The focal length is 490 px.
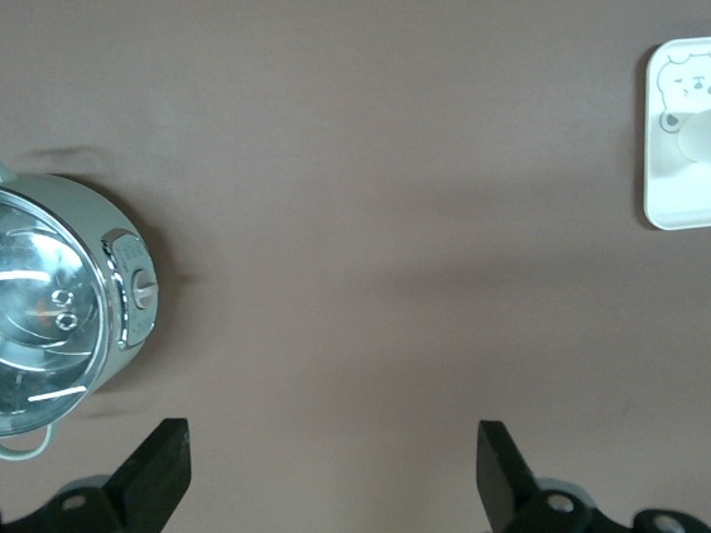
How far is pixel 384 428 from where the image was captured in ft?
2.09

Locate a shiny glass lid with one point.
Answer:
(5,320)

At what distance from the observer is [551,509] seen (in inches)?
4.01

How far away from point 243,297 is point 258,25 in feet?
1.02

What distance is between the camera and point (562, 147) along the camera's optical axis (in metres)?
0.58

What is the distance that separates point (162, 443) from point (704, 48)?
2.290ft

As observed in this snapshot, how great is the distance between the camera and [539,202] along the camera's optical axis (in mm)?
591

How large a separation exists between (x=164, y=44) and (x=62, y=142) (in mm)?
159

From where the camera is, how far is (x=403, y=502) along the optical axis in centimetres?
65.9

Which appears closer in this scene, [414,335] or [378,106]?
[378,106]

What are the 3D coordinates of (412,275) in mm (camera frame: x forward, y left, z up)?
(600, -70, -12)

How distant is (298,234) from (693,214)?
0.49 m

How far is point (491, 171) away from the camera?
1.905ft

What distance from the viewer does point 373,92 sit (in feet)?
1.83

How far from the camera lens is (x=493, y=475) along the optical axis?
0.13m

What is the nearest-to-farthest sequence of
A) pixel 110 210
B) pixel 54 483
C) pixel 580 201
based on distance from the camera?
1. pixel 110 210
2. pixel 580 201
3. pixel 54 483

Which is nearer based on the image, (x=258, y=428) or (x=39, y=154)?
(x=39, y=154)

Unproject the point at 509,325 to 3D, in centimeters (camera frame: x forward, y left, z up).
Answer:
(61.9, -19.6, -7.5)
